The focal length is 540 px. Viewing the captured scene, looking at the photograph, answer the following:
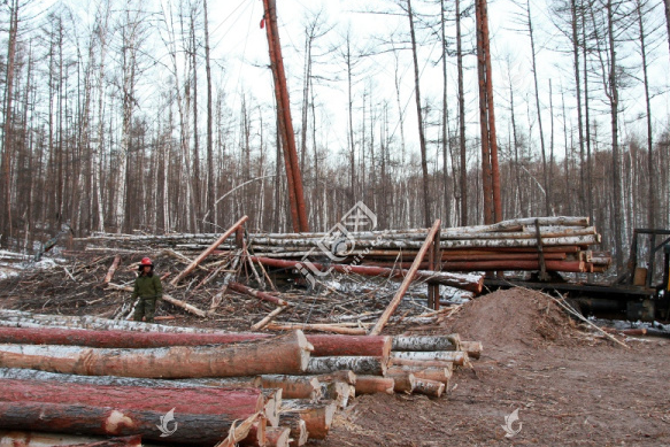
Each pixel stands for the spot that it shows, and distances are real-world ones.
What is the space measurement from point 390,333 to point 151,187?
33702 millimetres

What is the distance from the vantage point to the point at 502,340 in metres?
9.69

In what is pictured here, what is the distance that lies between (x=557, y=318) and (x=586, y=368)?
316 cm

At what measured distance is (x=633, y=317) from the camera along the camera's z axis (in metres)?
12.7

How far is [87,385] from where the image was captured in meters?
3.92

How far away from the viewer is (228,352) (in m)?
4.90

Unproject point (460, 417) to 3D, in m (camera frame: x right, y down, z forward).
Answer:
(1.30, 2.02, 5.53)

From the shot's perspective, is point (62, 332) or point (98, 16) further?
point (98, 16)

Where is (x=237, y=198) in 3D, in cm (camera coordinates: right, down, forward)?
(-737, -187, 4129)

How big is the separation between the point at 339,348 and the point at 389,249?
7389 millimetres

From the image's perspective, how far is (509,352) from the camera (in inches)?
354

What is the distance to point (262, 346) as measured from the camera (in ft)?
15.9

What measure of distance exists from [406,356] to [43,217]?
3588 cm

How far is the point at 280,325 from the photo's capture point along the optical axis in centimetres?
994

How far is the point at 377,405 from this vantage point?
5.72 m

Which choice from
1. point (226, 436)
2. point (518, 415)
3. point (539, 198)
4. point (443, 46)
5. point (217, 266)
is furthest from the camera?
point (539, 198)

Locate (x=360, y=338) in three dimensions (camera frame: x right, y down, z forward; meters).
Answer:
(0.29, 1.32, 6.14)

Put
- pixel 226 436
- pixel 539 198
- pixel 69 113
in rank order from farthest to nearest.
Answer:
pixel 539 198
pixel 69 113
pixel 226 436

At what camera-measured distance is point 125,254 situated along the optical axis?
14028 mm

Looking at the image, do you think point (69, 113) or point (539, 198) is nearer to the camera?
point (69, 113)

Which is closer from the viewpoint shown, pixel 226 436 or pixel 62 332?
pixel 226 436

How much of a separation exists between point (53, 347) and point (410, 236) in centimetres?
879

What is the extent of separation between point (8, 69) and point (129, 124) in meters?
5.28
